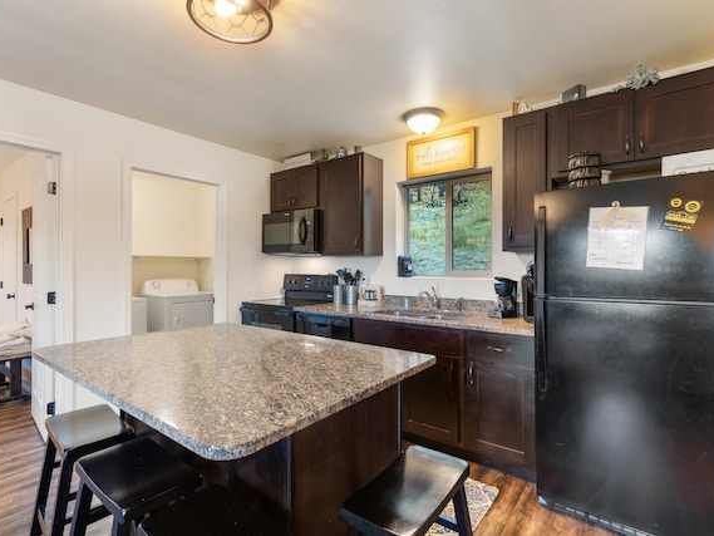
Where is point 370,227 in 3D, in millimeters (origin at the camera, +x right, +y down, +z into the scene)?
(127, -358, 3348)

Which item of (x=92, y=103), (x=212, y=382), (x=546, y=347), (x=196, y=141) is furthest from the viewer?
(x=196, y=141)

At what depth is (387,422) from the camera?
4.59 ft

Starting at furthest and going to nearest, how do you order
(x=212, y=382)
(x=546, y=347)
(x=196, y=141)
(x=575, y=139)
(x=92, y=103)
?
(x=196, y=141) > (x=92, y=103) > (x=575, y=139) > (x=546, y=347) > (x=212, y=382)

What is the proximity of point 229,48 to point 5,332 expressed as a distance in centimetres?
348

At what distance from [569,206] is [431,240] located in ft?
5.13

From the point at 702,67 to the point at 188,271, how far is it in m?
5.52

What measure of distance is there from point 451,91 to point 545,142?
2.26 ft

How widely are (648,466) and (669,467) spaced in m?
0.07

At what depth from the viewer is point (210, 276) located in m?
5.24

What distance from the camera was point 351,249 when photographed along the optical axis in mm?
3318

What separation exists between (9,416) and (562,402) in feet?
13.6

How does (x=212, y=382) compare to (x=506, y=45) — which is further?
(x=506, y=45)

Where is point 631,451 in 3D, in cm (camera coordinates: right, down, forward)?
(122, 81, 164)

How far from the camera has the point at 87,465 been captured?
1.19 metres

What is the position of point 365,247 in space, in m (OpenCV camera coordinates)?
(0.08, -0.18, 3.30)

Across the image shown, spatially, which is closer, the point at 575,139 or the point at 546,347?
the point at 546,347

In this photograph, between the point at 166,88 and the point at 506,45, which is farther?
the point at 166,88

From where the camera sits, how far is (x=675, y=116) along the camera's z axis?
77.3 inches

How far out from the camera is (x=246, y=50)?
202cm

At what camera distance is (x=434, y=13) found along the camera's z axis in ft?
5.63

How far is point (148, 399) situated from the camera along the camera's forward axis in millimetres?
980

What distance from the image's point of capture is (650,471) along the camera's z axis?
1606 millimetres
